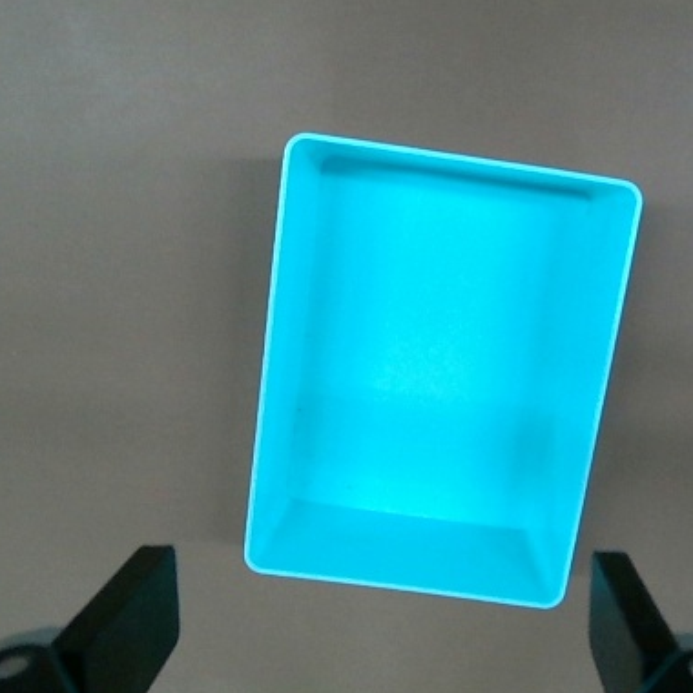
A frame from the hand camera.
The turquoise bin at (451, 287) sideways from the fingers: how far (meters)? Use a full sentence. Answer: In the left-right direction, the turquoise bin at (451, 287) is displaced from the claw by 0.027 meters right.
How far ahead of the fingertips is the turquoise bin at (451, 287), measured along the gripper's pointing direction (meters)? Use a full sentence. Answer: Along the gripper's pointing direction, the turquoise bin at (451, 287) lies ahead of the fingertips by 0.414 meters.
In the picture from the camera on the wrist, what's the up/down difference between the turquoise bin at (451, 287) and the gripper's direction line (meters)? Use a full sentence. Answer: For the arm to point straight at the turquoise bin at (451, 287), its up/down shift in the gripper's own frame is 0.030 meters up.
